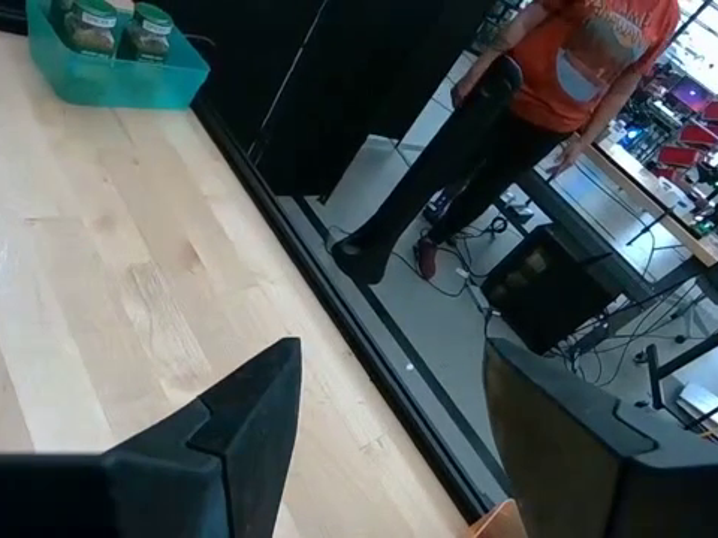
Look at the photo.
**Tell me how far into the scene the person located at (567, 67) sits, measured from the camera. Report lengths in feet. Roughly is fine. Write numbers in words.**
six feet

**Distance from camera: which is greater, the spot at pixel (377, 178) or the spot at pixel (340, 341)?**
the spot at pixel (377, 178)

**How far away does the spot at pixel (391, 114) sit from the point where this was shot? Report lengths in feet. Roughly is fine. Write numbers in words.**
eight feet

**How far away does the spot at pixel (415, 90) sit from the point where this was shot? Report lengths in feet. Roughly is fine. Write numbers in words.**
eight feet

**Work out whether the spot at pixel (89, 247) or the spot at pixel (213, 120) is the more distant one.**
the spot at pixel (213, 120)

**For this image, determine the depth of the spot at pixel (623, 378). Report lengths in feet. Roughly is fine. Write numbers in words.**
nine feet

